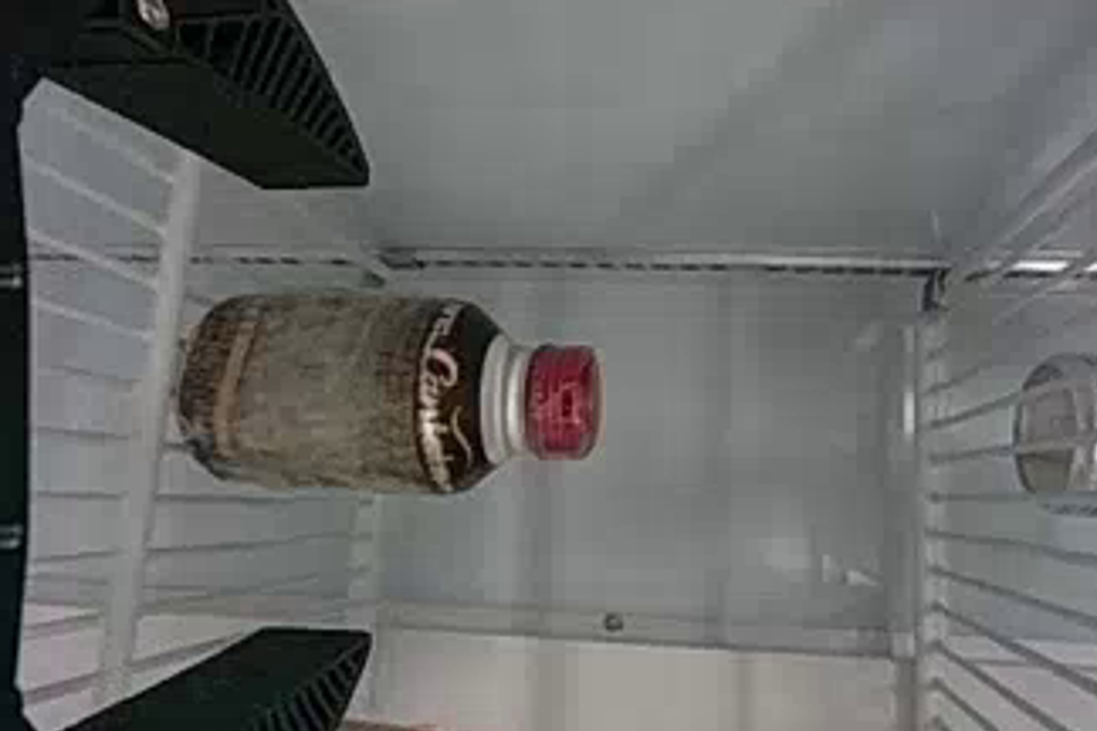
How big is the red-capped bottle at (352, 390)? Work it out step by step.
Actual size ≈ 13.0 cm
Endpoints: (181, 383), (597, 401)
Apparent size = √((597 - 181)² + (401 - 383)²) = 416 px
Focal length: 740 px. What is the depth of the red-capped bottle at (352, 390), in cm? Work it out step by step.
Depth = focal length · actual size / apparent size = 740 · 13.0 / 416 = 23.1 cm
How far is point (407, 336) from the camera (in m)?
0.227
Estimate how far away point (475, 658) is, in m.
0.366
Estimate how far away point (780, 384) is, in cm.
38.4
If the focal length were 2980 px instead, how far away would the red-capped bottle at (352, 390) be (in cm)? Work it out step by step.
Depth = focal length · actual size / apparent size = 2980 · 13.0 / 416 = 93.1 cm
